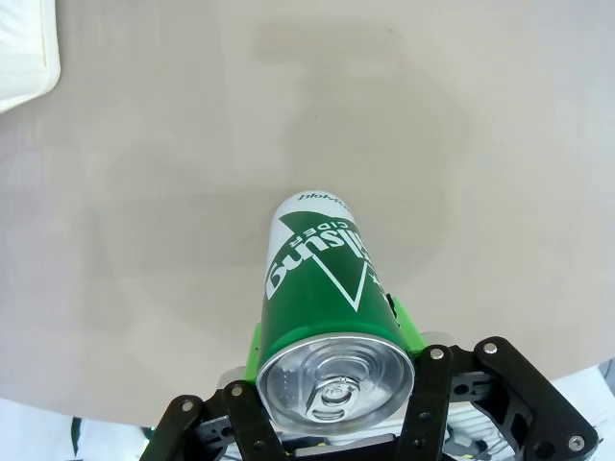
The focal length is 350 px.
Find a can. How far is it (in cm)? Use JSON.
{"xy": [336, 374], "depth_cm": 10.4}
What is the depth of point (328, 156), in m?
0.199
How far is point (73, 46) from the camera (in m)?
0.154
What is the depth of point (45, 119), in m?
0.173
